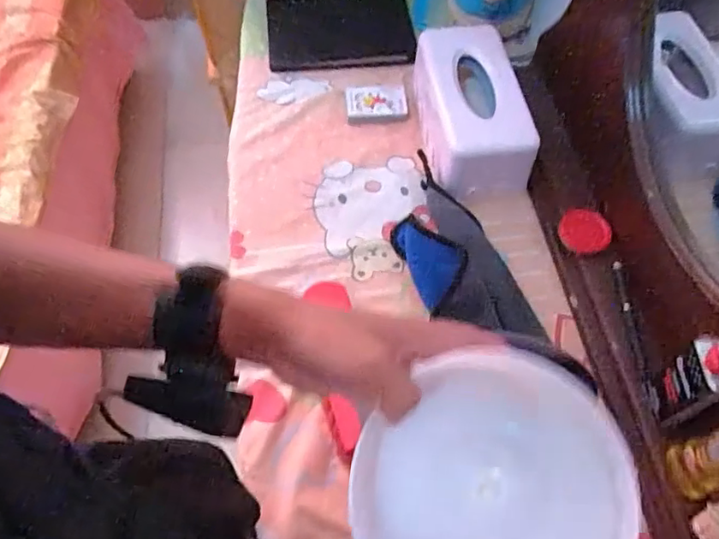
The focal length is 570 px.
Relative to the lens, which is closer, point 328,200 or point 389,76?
point 328,200

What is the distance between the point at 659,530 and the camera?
56.2 cm

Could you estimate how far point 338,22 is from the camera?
0.940 m

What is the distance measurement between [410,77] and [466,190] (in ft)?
0.751

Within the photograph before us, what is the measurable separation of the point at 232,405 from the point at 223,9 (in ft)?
2.865

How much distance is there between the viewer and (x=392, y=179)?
0.781 meters

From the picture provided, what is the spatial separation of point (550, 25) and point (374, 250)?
43.4 cm

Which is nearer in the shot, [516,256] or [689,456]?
[689,456]

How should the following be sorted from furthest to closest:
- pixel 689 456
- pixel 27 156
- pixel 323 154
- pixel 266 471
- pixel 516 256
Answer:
pixel 27 156 → pixel 323 154 → pixel 516 256 → pixel 266 471 → pixel 689 456

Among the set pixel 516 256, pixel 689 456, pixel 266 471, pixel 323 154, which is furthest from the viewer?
pixel 323 154

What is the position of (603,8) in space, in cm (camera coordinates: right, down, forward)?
(33.4, -35.9, 75.8)

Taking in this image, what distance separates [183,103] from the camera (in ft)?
7.049

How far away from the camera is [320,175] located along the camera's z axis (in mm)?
799

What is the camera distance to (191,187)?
2309mm

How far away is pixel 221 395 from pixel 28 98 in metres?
1.097

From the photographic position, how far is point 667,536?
55.4 cm

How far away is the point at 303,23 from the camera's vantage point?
931 millimetres

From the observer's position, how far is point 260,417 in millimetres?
633

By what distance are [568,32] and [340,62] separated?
0.348 meters

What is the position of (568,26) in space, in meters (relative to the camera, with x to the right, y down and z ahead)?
(0.303, -0.353, 0.805)

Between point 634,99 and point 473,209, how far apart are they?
0.231 meters

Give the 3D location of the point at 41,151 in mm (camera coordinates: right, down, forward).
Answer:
(-637, -238, 1188)

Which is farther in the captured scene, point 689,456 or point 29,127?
point 29,127
